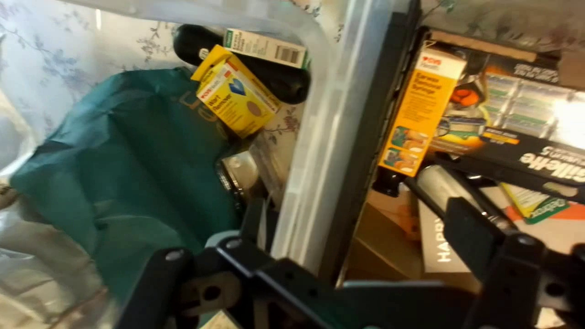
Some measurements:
Would the yellow box located at (238, 98) make it through a 15 cm-wide passage?
a: Yes
b: No
-> a
Tell me which of the yellow box located at (238, 98) and the teal bag located at (119, 181) is more distant from the lens.
a: the yellow box
b: the teal bag
-> a
